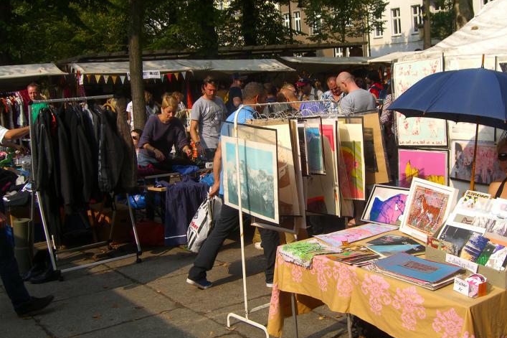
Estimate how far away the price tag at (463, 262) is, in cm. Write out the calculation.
Edges: (445, 256), (477, 269)
Physical size ≈ 19.1 cm
Apparent size = √((477 - 445)² + (269 - 256)²) = 35 px
Focal length ≈ 600 px
Depth = focal length × physical size / apparent size = 600 × 19.1 / 35 = 327.4 cm
